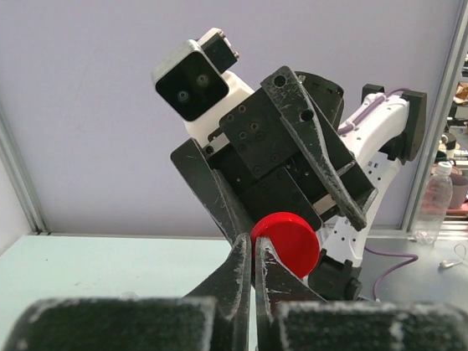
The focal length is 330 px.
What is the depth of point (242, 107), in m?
0.228
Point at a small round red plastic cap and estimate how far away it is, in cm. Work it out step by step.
Location: (293, 238)
Opposite edges: (261, 219), (317, 260)
Apparent size = sqrt((317 - 261)^2 + (260 - 219)^2) = 69 px
True size ≈ 3.3 cm
Distance from the camera = focal length * true size / apparent size = 330 * 3.3 / 69 = 15.8 cm
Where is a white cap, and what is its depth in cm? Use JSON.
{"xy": [444, 167], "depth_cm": 77.1}
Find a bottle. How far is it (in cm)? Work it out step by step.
Location: (438, 194)
Opposite edges: (423, 243), (447, 162)
Apparent size = sqrt((447 - 423)^2 + (243 - 162)^2) = 84 px
True size ≈ 21.9 cm
Distance from the camera = focal length * true size / apparent size = 330 * 21.9 / 84 = 86.0 cm
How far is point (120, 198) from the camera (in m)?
0.891
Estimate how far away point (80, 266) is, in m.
0.763
